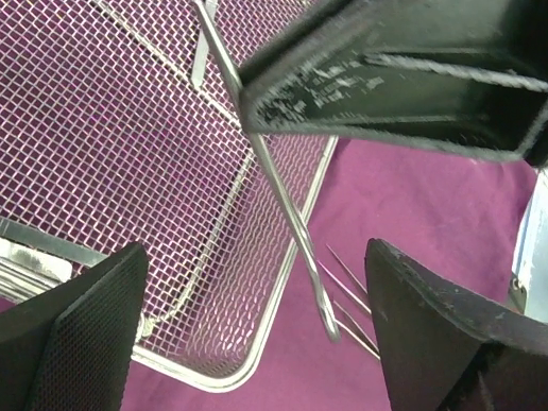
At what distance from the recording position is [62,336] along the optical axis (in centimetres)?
8.3

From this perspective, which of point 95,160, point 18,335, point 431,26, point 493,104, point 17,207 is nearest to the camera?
point 18,335

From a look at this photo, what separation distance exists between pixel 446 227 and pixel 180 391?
34.5cm

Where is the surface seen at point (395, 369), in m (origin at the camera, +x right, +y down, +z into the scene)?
(0.031, 0.042, 0.120)

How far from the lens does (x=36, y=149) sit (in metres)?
0.243

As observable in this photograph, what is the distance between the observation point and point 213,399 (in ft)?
0.975

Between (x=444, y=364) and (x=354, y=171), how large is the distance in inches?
13.18

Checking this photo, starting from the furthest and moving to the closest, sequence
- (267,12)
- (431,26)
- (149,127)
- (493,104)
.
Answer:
(267,12) > (149,127) > (493,104) > (431,26)

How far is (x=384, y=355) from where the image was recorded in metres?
0.128

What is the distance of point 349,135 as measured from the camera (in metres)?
0.133

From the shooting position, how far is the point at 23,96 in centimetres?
24.1

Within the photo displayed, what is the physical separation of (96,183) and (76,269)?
0.166 feet

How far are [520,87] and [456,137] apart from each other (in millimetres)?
21

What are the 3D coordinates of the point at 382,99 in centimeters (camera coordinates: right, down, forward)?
(3.1, -3.0, 13.0)

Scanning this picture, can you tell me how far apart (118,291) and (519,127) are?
0.117 m

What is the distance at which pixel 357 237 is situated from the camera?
1.346 feet

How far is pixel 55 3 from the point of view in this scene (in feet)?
0.859

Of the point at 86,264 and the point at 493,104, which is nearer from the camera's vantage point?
the point at 493,104

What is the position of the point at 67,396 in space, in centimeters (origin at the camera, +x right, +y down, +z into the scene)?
(-3.9, 3.6, 8.6)

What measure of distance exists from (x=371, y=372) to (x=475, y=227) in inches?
9.53

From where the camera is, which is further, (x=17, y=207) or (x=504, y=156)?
(x=17, y=207)

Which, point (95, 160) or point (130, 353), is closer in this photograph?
point (130, 353)

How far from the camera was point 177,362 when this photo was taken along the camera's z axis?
0.211m
